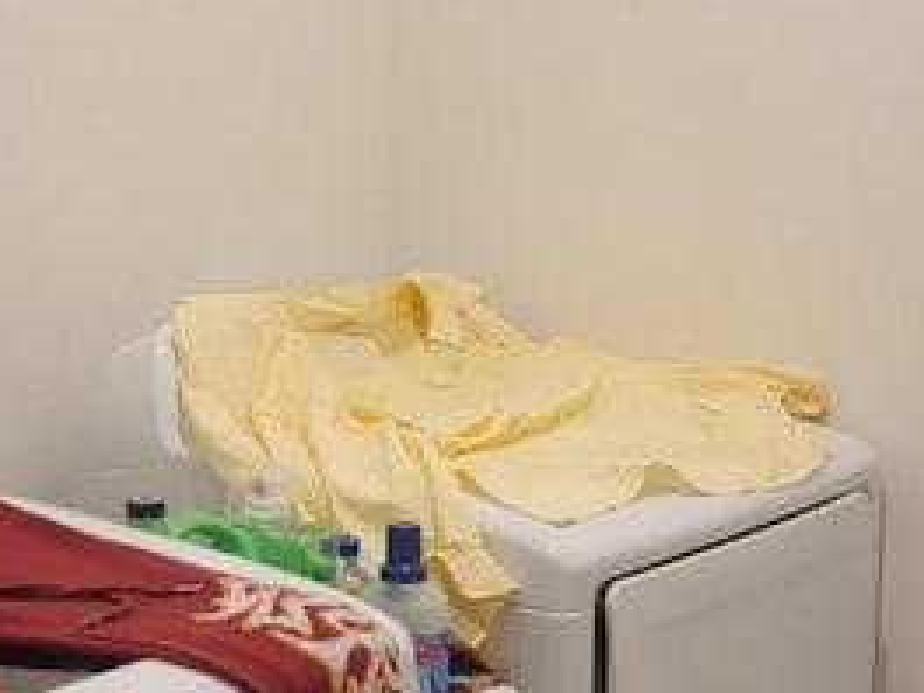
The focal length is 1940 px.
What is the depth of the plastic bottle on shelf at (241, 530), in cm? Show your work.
Endpoints: (168, 510), (339, 561)
Actual size ≈ 17.8 cm
Size in pixels = √((339 - 168)² + (561 - 510)²) = 178 px
Depth = focal length × actual size / size in pixels = 1940 × 17.8 / 178 = 194.0 cm
